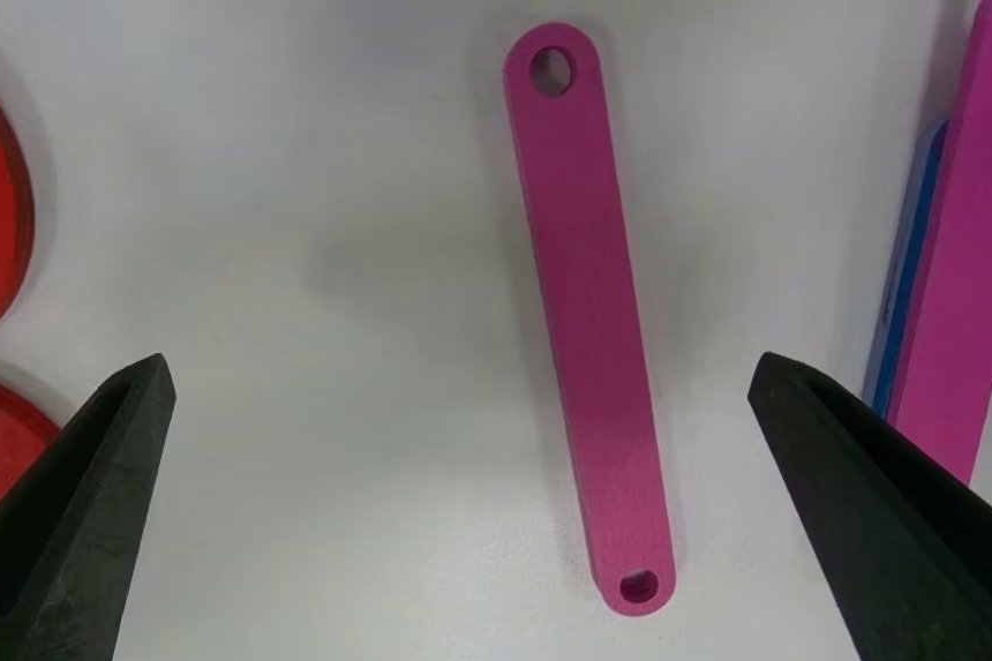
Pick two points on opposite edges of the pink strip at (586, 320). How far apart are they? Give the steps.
True size ≈ 1.9 cm
Endpoints: (547, 327), (639, 312)
Apparent size = √((639 − 547)² + (327 − 312)²) = 93 px
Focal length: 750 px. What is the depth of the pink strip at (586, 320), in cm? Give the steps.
Depth = focal length × true size ÷ apparent size = 750 × 1.9 ÷ 93 = 15.3 cm
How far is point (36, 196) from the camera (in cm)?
14.8
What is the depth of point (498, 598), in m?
0.18
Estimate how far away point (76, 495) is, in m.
0.09
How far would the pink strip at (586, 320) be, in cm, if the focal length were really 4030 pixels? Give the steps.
Depth = focal length × true size ÷ apparent size = 4030 × 1.9 ÷ 93 = 82.3 cm
